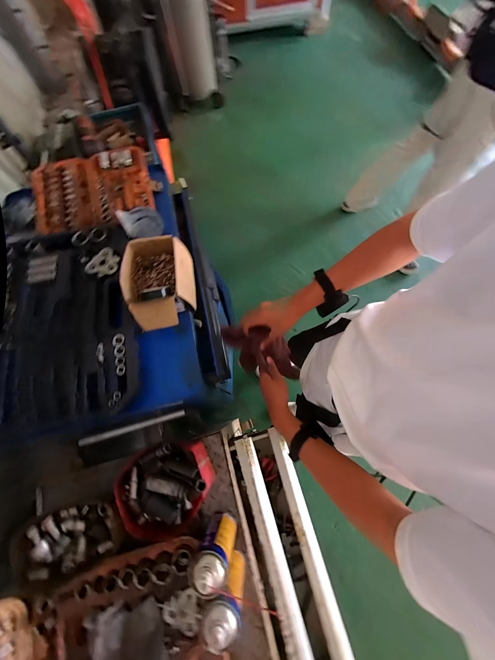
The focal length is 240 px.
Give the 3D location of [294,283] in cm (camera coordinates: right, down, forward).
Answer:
(34.5, -34.2, 173.4)

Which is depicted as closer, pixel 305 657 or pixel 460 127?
pixel 305 657

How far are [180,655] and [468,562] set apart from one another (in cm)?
59.7

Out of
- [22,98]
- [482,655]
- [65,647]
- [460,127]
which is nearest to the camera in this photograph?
[482,655]

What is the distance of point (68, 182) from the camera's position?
0.658 metres

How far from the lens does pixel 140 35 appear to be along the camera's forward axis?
1.747 metres

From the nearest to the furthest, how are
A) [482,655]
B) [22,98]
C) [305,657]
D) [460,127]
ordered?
[482,655]
[305,657]
[460,127]
[22,98]

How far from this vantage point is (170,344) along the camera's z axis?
1.752 feet

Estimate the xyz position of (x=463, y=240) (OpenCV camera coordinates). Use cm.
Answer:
(23.7, -9.9, 25.9)

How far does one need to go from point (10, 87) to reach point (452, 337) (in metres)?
1.965

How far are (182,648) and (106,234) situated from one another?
91.2cm

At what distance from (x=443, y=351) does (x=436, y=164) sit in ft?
4.782

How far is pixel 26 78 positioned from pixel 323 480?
84.65 inches

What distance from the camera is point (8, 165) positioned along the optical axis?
841mm

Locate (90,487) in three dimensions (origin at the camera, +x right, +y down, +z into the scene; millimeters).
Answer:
(-380, 381, 569)

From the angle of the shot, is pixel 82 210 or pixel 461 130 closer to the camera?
pixel 82 210

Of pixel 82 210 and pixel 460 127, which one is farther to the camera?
pixel 460 127

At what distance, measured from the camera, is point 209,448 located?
1.958 ft

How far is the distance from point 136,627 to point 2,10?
7.523ft

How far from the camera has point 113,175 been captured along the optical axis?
2.183ft

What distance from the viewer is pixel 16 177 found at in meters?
0.880

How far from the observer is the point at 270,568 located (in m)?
0.586

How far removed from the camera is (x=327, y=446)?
0.422 metres
